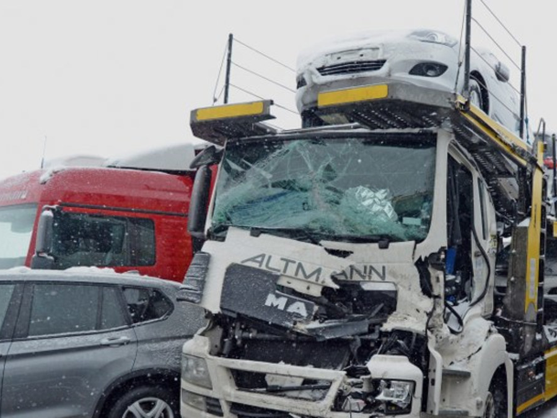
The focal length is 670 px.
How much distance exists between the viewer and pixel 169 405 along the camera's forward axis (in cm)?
553

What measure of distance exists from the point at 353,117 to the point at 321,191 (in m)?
0.59

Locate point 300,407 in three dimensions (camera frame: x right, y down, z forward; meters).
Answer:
(0.13, 1.17, 3.99)

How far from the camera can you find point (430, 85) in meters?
6.41

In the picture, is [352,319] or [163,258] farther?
[163,258]

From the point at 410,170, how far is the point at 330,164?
616 mm

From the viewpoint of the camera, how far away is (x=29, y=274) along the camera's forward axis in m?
5.26

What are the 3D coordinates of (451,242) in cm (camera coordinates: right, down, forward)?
(122, 24, 464)

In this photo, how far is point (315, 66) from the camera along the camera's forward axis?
22.7 ft

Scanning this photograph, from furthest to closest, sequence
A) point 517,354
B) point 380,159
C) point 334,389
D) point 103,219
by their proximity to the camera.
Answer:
point 103,219 > point 517,354 > point 380,159 > point 334,389

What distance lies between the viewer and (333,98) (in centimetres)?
456

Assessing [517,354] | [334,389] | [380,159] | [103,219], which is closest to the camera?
[334,389]

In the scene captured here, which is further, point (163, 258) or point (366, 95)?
point (163, 258)

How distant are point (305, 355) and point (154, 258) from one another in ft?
14.5

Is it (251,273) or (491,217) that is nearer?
(251,273)

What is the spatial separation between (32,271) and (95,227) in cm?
276

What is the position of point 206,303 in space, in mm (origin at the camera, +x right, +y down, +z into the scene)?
(-473, 625, 4489)

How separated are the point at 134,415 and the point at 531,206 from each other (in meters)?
3.87

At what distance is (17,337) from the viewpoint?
16.5 feet

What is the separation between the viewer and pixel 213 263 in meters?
4.62

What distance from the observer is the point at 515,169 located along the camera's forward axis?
581 cm

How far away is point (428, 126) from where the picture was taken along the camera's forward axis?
4.68 metres

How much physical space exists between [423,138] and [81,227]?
472 cm
